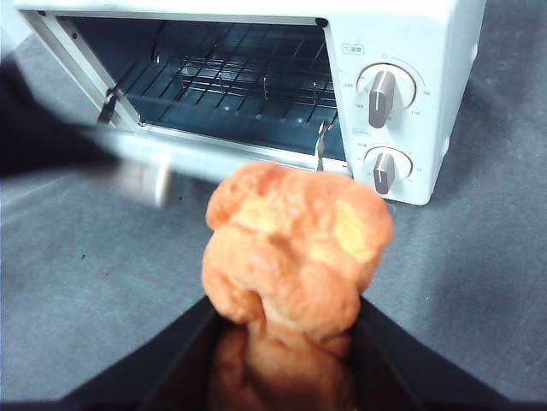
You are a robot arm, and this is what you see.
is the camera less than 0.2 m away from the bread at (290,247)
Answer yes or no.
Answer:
yes
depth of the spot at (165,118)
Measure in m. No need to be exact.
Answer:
0.48 m
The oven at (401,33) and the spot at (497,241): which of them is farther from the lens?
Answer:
the spot at (497,241)
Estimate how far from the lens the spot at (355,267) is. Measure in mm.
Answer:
97 mm
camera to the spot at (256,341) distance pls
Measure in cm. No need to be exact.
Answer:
10 cm
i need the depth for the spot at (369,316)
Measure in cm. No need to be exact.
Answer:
10 cm
